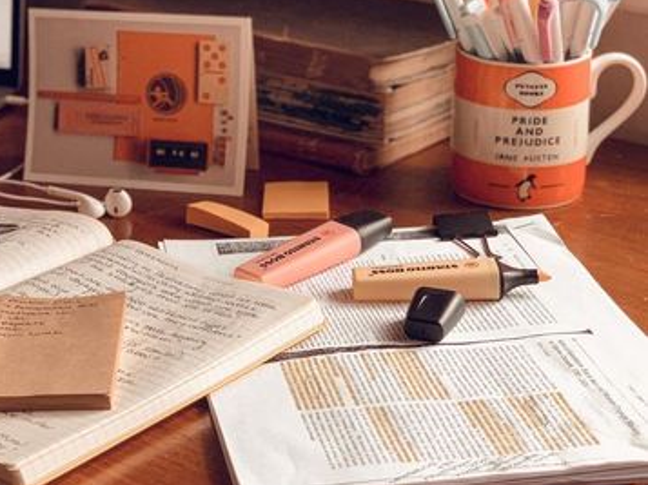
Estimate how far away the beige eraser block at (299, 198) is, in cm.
98.0
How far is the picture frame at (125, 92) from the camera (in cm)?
103.5
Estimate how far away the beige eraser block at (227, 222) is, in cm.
93.5
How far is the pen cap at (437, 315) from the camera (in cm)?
77.0
